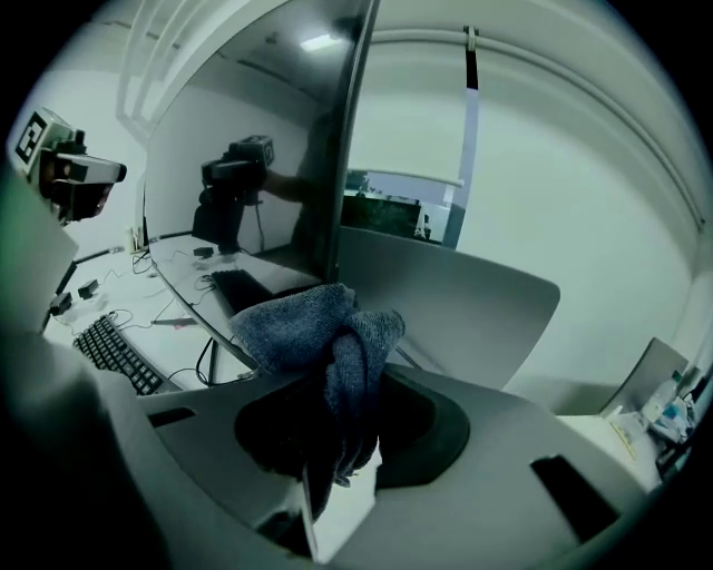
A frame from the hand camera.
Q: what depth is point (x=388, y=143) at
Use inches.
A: Estimated at 15.6in.
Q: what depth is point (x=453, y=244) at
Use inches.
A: Estimated at 16.1in.
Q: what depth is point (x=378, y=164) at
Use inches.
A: Estimated at 16.7in.
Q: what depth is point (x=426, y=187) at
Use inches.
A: Estimated at 15.7in.
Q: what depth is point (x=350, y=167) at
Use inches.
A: Estimated at 17.9in.
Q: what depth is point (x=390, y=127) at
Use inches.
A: Estimated at 14.9in.
